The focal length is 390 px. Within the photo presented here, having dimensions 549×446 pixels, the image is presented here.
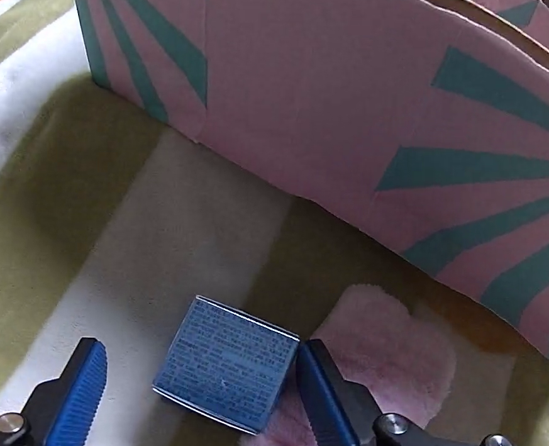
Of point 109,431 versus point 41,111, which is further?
point 41,111

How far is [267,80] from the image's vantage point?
0.131 metres

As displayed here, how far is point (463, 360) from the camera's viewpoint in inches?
6.05

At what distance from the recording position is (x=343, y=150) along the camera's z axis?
0.452ft

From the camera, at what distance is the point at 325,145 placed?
141 mm

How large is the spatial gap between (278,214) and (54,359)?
4.38 inches

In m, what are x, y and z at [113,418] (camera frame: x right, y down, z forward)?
(-0.057, 0.072, 0.120)

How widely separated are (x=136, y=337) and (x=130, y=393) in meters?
0.022

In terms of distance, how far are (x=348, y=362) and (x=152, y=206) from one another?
4.03 inches

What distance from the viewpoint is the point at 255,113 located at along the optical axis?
14.6 centimetres

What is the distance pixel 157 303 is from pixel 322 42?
0.369ft

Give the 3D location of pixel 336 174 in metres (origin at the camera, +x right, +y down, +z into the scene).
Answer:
(0.024, -0.019, 0.147)

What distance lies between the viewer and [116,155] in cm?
16.8

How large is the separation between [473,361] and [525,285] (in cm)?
4.5

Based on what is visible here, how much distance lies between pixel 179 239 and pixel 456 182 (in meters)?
0.111

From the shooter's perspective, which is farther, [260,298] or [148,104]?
[148,104]

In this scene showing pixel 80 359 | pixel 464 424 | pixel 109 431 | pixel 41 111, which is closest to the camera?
pixel 80 359

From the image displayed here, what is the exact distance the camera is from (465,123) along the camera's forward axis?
106 mm

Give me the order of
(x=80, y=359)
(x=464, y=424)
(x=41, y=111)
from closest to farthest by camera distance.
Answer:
(x=80, y=359) → (x=464, y=424) → (x=41, y=111)

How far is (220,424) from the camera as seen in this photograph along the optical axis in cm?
12.7

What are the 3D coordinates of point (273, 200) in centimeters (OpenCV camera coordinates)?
(0.0, -1.0, 17.1)

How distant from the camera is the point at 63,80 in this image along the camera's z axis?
7.26 inches

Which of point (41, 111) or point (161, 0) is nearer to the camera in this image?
point (161, 0)
